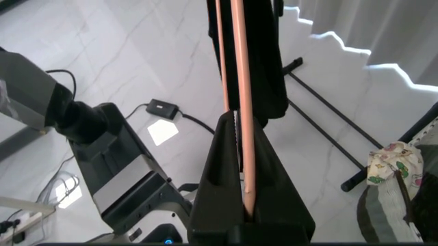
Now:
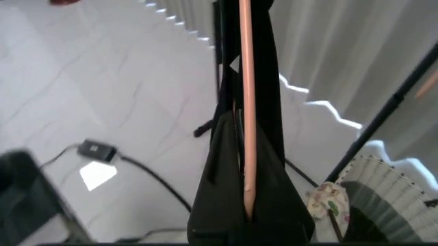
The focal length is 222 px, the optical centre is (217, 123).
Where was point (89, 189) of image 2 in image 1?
[157, 144]
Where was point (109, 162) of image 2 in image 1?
[172, 119]
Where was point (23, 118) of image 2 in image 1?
[102, 82]
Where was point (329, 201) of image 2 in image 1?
[398, 162]
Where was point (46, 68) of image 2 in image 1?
[114, 36]
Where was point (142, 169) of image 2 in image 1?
[201, 126]
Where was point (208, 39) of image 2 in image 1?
out of view
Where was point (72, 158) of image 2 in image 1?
[142, 116]
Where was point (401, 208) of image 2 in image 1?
out of view
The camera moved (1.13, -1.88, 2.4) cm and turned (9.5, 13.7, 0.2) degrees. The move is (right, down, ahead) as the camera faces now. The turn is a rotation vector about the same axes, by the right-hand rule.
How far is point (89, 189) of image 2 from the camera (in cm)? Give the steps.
In image 1: (157, 144)
Lens distortion: small
Without the rotation = (157, 144) rotated by (-9.5, -13.7, -0.2) degrees = (92, 187)
Shift in x = 92 − 89 = 3 px, too small to triangulate
Depth by eye ≈ 120.6 cm
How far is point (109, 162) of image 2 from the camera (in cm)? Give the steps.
In image 1: (172, 119)
Lens distortion: small
Without the rotation = (172, 119) rotated by (-9.5, -13.7, -0.2) degrees = (112, 158)
Shift in y = 158 − 162 = -4 px, too small to triangulate
Depth by eye ≈ 129.3 cm
